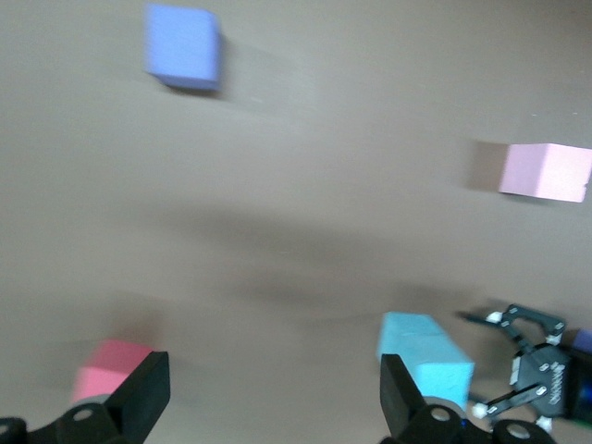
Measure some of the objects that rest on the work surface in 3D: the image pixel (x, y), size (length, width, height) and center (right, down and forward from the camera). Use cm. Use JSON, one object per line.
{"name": "blue block", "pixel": [182, 49], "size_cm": [6.6, 6.5, 6.6], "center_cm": [-10.6, -16.7, 35.8]}

